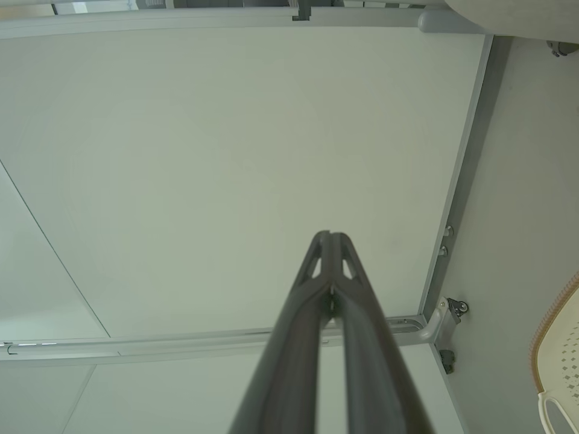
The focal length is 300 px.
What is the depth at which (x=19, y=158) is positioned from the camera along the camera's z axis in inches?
30.83

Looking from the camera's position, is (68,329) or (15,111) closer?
(15,111)

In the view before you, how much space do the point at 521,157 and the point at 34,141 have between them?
114.8 cm

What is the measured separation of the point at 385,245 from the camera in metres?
0.92

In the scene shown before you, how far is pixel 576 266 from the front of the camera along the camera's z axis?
1.604 feet

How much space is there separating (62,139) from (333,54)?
0.67m

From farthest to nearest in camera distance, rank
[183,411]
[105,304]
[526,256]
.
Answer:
[105,304]
[183,411]
[526,256]

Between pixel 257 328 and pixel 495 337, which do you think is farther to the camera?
pixel 257 328

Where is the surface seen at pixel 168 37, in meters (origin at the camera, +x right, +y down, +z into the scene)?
(-0.250, -0.374, 0.634)

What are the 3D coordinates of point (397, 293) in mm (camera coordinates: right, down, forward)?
(392, 277, 1040)

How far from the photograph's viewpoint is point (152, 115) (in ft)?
2.37

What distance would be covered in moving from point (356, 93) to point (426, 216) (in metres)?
0.43

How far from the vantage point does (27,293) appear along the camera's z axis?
1.03 meters

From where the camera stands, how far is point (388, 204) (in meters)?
0.84

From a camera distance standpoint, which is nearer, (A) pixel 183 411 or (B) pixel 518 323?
(B) pixel 518 323

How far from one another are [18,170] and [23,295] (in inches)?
18.90

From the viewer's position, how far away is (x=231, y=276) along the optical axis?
995 millimetres

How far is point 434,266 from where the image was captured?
0.97 m

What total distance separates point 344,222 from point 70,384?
106.5cm

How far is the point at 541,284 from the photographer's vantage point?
576 millimetres

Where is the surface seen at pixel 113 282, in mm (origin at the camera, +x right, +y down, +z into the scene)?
(-565, 211, 1011)

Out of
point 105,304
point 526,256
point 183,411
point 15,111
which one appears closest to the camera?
point 526,256

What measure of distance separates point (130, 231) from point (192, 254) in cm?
18.2
